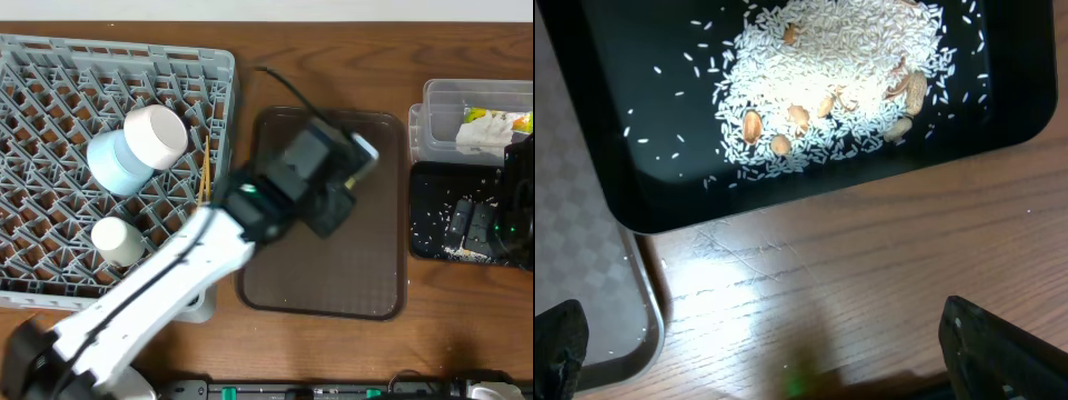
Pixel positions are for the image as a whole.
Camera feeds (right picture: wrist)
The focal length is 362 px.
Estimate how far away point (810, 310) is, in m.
0.28
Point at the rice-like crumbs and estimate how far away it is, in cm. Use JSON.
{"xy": [826, 78], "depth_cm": 23.6}
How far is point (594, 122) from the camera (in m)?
0.22
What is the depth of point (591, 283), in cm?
26.4
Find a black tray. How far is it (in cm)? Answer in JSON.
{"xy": [660, 179], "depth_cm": 24.9}
